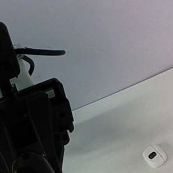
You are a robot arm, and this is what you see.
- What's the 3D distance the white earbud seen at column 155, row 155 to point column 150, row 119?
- 119 mm.
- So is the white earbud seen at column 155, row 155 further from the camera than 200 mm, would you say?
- Yes.
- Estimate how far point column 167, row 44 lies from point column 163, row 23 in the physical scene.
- 71 mm.
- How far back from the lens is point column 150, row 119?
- 495 mm.
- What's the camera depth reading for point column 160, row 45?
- 541 mm.
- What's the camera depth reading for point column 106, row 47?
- 509 mm.
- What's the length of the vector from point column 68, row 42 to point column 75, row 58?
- 52 mm.
